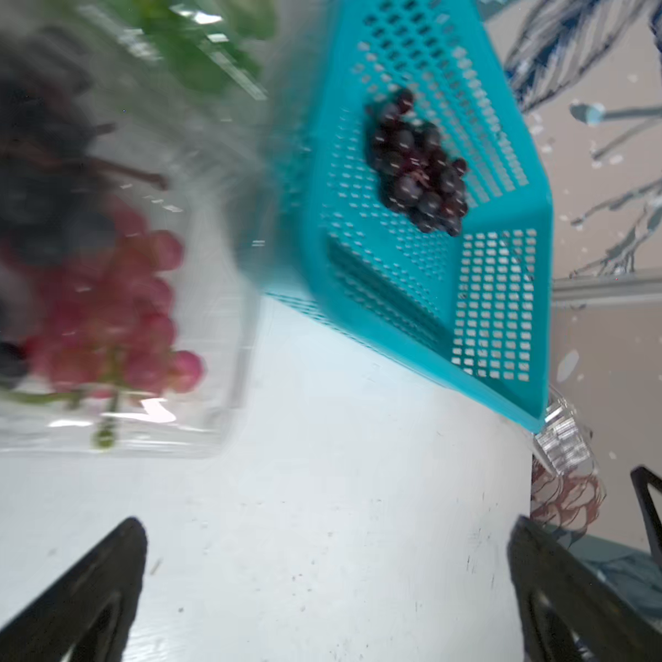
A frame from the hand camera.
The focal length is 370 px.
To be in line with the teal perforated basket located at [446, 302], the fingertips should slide 144 mm right.
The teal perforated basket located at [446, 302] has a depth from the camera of 441 mm.
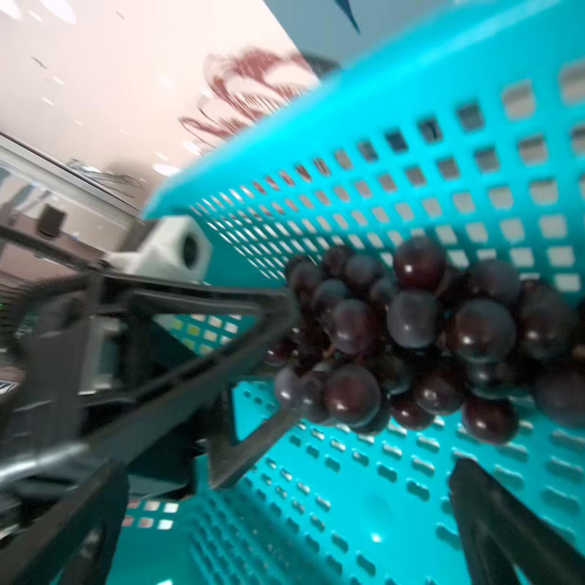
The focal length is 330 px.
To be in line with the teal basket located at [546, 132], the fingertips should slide 66 mm right.
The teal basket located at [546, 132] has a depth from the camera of 85 mm.
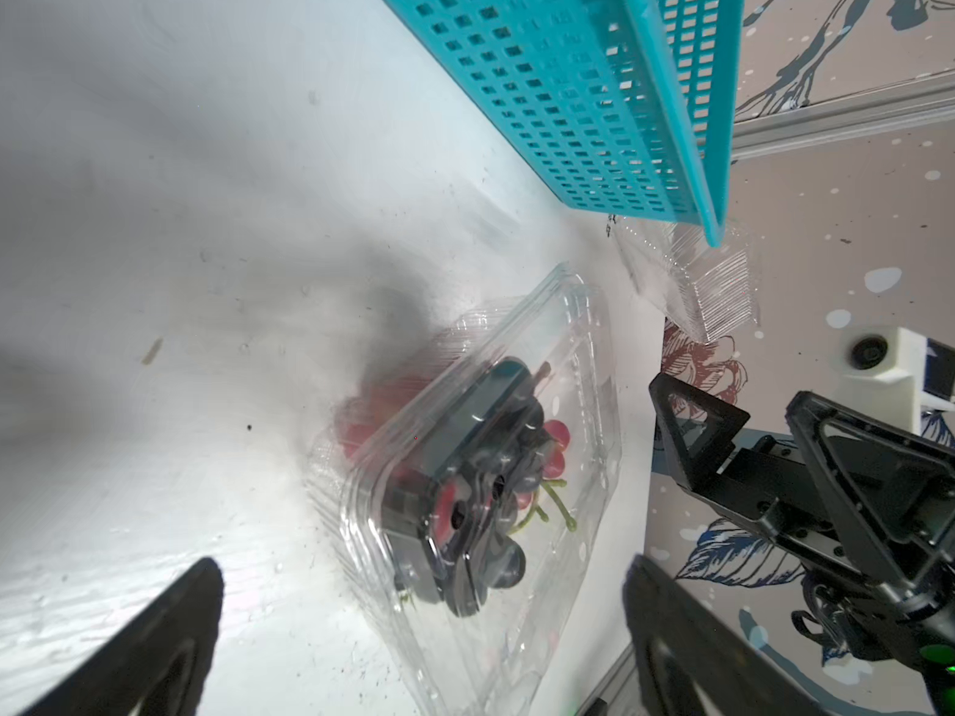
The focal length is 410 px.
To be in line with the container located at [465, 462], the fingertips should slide 15 mm right.
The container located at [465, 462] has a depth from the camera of 139 mm.
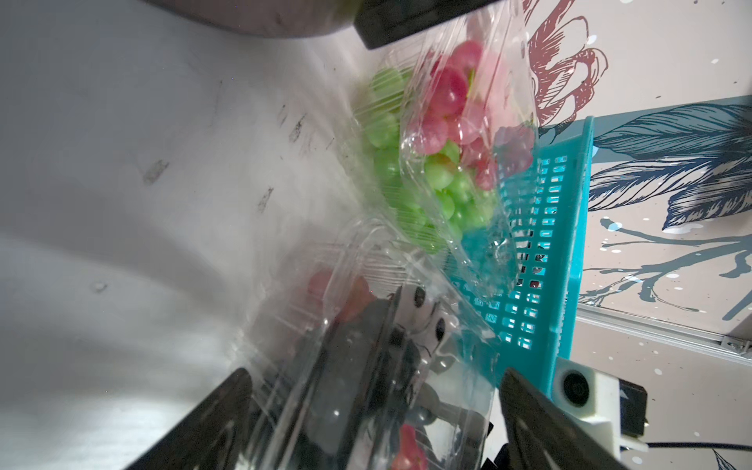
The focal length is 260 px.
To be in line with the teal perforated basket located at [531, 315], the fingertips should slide 111 mm right.
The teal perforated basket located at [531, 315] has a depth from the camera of 187 mm.
